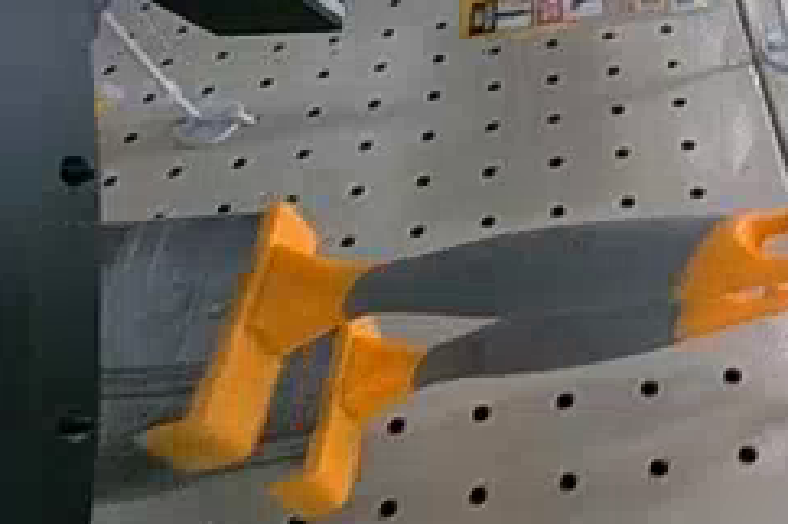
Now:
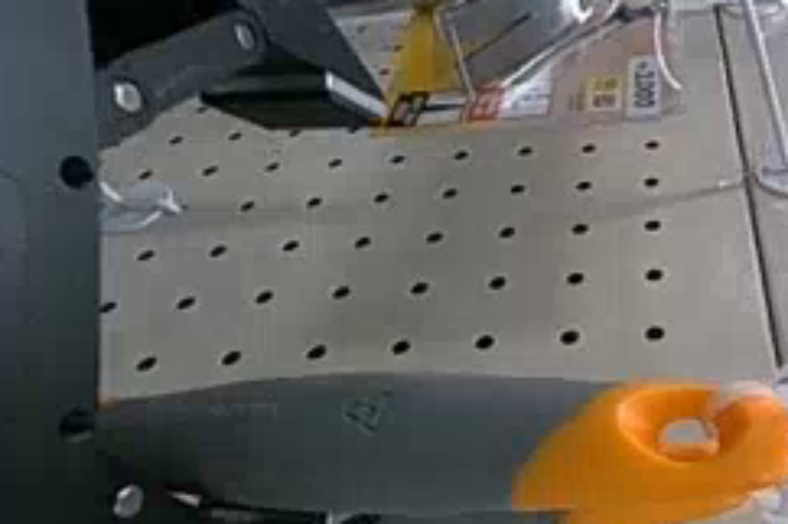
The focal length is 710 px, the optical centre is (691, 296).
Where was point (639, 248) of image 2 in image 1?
[671, 123]
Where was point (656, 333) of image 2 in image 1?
[698, 192]
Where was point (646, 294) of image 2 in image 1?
[684, 162]
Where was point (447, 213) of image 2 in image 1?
[497, 104]
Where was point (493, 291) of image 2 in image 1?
[553, 169]
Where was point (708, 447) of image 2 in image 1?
out of view
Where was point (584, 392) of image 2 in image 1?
[710, 221]
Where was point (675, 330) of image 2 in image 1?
[714, 189]
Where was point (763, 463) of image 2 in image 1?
out of view
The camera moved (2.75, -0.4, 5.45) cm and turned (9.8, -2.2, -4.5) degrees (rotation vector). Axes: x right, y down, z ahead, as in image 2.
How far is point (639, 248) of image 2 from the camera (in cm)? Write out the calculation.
Match in image 1: (671, 123)
Lens distortion: small
Corrected for the turn = (671, 123) rotated by (-9.8, 2.2, 4.5) degrees = (707, 248)
Parallax in x = 707 − 639 = 68 px
Pixels from centre = 707 − 691 = 16 px
Depth = (focal length × move right − pixels from centre × move ahead) ÷ parallax = (710 × 2.75 − 16 × 5.45) ÷ 68 = (1952.5 − 87.2) ÷ 68 = 1865.3 ÷ 68 = 27.4 cm
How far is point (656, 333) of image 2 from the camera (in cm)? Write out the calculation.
Match in image 1: (698, 192)
Lens distortion: small
Corrected for the turn = (698, 192) rotated by (-9.8, 2.2, 4.5) degrees = (728, 316)
Parallax in x = 728 − 656 = 72 px
Pixels from centre = 728 − 691 = 37 px
Depth = (focal length × move right − pixels from centre × move ahead) ÷ parallax = (710 × 2.75 − 37 × 5.45) ÷ 72 = (1952.5 − 201.65) ÷ 72 = 1750.85 ÷ 72 = 24.3 cm
